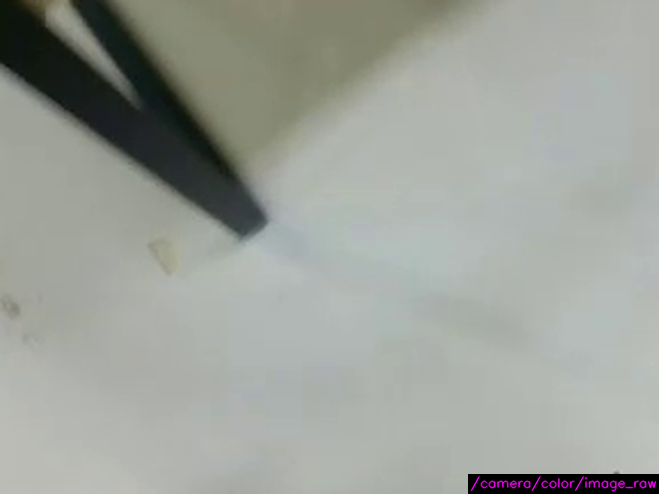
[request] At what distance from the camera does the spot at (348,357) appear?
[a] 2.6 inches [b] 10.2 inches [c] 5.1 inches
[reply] [b] 10.2 inches
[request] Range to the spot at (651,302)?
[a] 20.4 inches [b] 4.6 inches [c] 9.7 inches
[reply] [c] 9.7 inches
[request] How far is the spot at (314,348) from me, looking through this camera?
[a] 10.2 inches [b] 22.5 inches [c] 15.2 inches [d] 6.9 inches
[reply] [a] 10.2 inches
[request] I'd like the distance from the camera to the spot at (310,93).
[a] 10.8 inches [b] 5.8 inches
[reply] [a] 10.8 inches
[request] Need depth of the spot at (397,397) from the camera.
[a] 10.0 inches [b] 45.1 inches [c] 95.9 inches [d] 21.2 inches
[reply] [a] 10.0 inches
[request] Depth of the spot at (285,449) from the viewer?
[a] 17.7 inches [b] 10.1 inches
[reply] [b] 10.1 inches
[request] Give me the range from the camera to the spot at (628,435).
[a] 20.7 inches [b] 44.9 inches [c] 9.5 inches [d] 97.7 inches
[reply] [c] 9.5 inches
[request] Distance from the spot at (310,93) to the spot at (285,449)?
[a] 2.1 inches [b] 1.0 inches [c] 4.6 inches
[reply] [c] 4.6 inches
